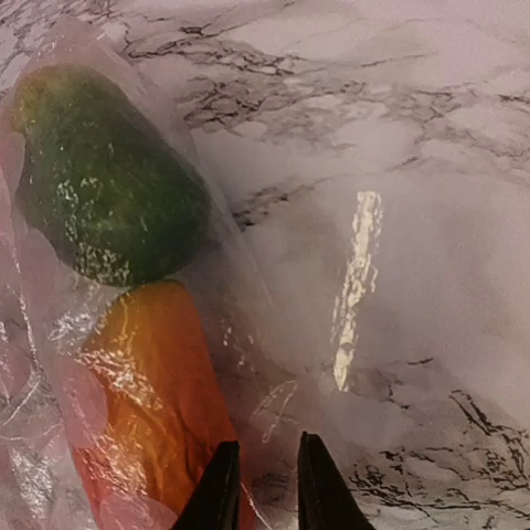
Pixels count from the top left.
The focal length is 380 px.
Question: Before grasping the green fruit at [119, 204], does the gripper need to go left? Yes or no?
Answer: yes

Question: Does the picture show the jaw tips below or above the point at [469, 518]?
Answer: above

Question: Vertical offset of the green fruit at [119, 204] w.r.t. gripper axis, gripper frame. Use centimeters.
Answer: up 5.7 centimetres

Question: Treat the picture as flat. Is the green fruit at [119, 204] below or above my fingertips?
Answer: above

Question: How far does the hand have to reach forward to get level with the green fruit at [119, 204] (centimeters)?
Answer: 3.8 centimetres

